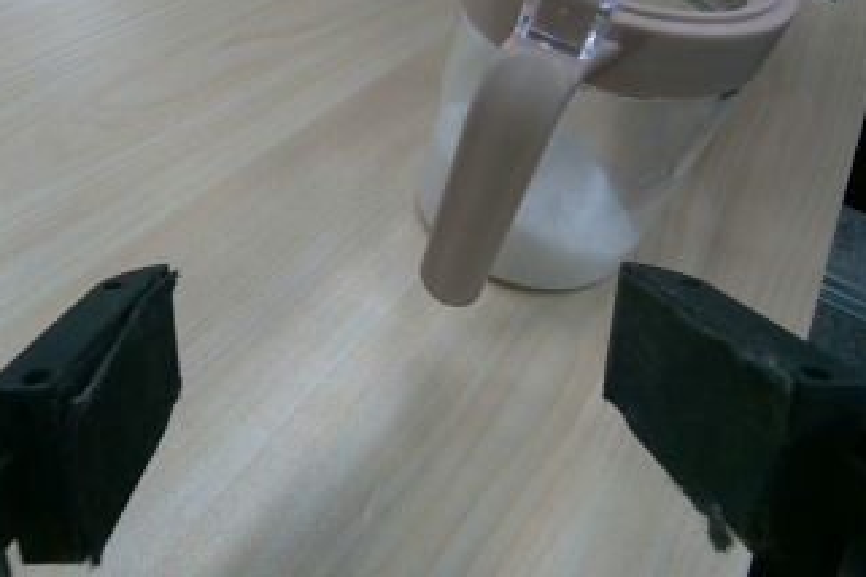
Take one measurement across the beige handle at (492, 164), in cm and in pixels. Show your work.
Actual span ~ 6.6 cm
Edges: (426, 284), (556, 51)
Apparent span = sqrt((556 - 426)**2 + (284 - 51)**2) = 267 px
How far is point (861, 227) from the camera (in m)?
1.016
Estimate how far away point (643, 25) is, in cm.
12.3
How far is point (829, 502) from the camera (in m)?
0.064
